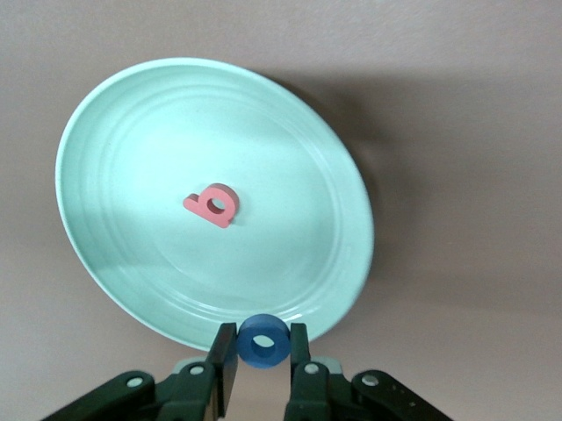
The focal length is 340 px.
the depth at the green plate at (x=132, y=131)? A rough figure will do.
20cm
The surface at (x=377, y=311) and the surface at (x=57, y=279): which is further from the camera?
the surface at (x=57, y=279)
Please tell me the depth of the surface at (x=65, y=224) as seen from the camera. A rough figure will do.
22cm
